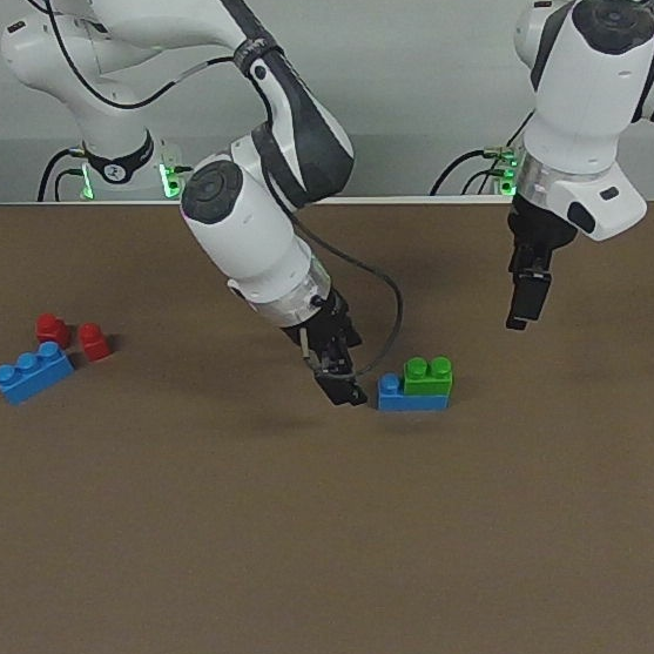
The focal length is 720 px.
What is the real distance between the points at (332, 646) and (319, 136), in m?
0.565
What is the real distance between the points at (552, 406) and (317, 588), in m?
0.413
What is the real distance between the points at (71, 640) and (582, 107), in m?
0.776
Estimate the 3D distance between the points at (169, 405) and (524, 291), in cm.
52.1
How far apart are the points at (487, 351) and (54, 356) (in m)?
0.618
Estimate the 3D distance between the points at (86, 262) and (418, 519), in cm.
66.2
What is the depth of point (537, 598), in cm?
86.1
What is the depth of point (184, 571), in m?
0.873
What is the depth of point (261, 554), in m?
0.885
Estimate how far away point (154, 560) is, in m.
0.878
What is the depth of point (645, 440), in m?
0.980
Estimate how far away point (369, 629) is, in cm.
83.9
